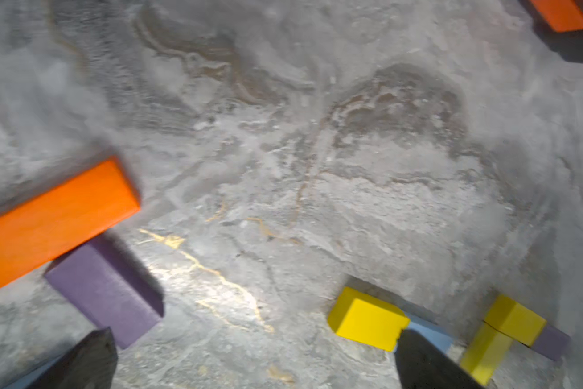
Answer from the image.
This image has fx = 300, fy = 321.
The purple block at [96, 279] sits 104 millimetres from the gripper's fingertips.
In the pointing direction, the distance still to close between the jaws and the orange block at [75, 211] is 62 millimetres.
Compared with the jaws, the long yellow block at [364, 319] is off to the right.
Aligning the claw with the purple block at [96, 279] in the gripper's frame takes 83 millimetres left and 27 millimetres down.
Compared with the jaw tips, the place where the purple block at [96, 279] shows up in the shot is higher.
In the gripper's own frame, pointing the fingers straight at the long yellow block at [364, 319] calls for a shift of 80 millimetres right and 95 millimetres down.
